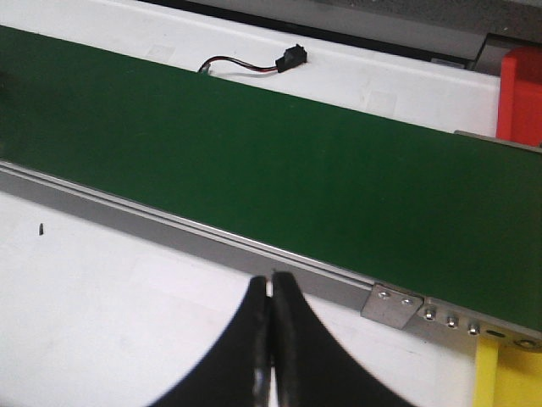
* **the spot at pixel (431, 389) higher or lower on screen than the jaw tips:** lower
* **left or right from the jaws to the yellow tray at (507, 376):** right
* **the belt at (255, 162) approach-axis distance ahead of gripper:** 0.232 m
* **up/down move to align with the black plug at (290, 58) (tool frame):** up: 0.047 m
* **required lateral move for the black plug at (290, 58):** right
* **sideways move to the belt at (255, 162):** left: 0.015 m
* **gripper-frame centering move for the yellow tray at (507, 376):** right: 0.173 m and down: 0.165 m
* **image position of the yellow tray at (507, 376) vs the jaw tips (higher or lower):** lower
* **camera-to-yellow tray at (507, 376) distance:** 0.311 m
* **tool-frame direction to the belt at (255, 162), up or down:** down
